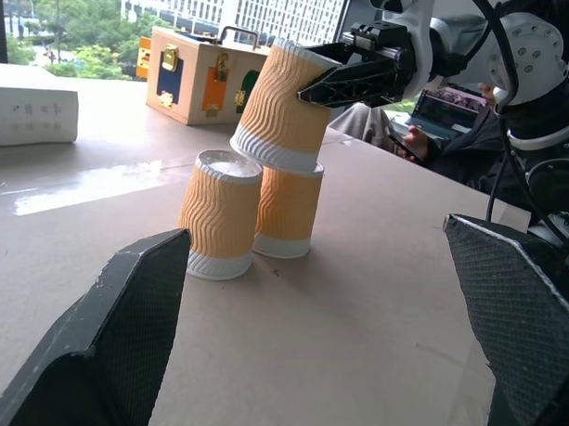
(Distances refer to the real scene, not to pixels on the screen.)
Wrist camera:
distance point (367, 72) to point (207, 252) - 0.19 meters
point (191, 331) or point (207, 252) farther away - Point (207, 252)
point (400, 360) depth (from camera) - 0.26 meters
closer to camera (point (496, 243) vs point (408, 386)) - Point (496, 243)
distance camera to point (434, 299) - 0.34 meters
